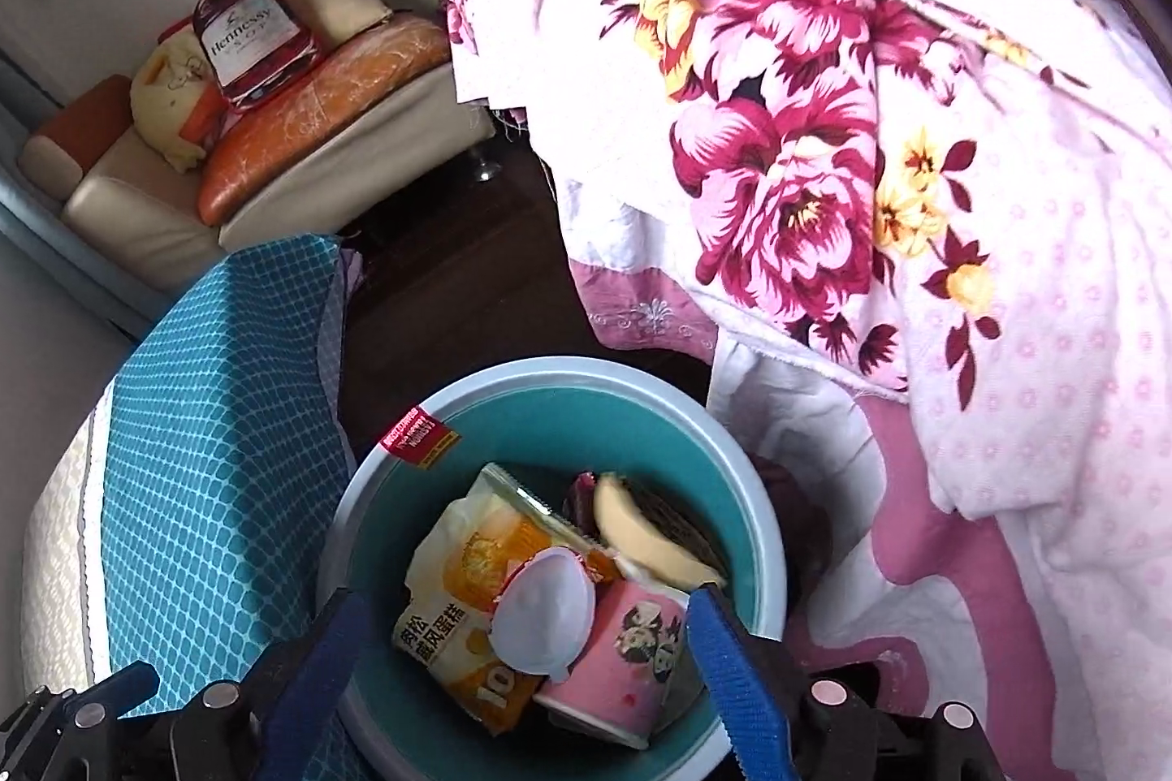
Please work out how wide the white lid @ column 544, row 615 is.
2.1 inches

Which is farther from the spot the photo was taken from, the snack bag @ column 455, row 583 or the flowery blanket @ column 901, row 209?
the snack bag

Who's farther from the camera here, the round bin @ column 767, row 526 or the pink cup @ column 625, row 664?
the pink cup

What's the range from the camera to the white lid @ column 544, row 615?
10.2 inches

